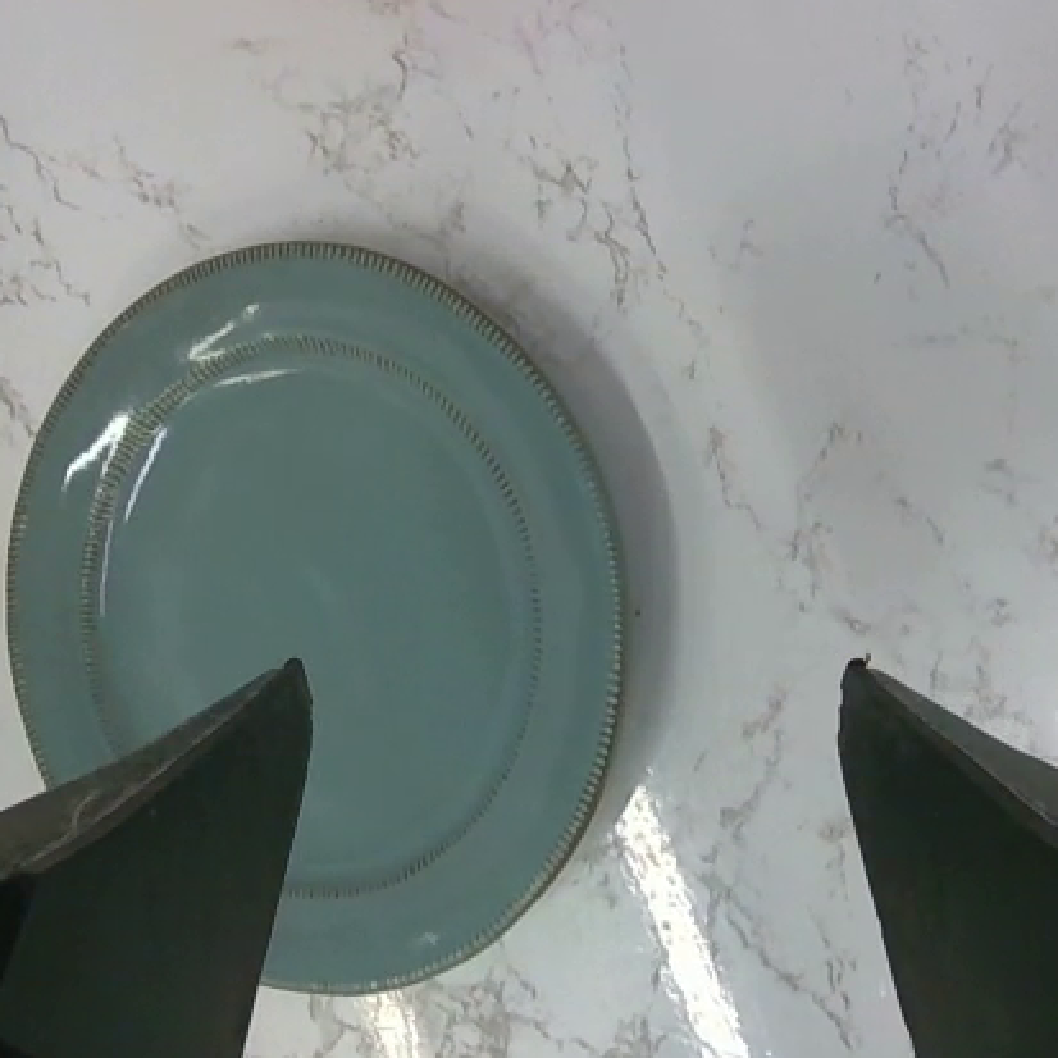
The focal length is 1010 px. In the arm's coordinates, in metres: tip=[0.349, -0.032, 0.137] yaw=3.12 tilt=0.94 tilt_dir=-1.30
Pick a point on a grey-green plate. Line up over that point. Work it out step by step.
Grey-green plate: pixel (301, 459)
Spot straight below the gripper: (751, 636)
Offset right in the picture ≈ -0.136 m
Offset up in the picture ≈ 0.052 m
Picture right, in the arm's axes = (cos(yaw), sin(yaw)) = (cos(3.12), sin(3.12)) = (-1.000, 0.022)
Picture up, in the arm's axes = (-sin(yaw), cos(yaw)) = (-0.022, -1.000)
Move = offset right × picture right + offset up × picture up = -0.136 × (-1.000, 0.022) + 0.052 × (-0.022, -1.000) = (0.135, -0.055) m
Goal = tip + move = (0.349, -0.032) + (0.135, -0.055) = (0.484, -0.087) m
Length of the move = √(0.135² + (-0.055)²) = 0.146 m
Lined up to begin with (within 0.02 m)? 0.146 ≥ 0.02, so no
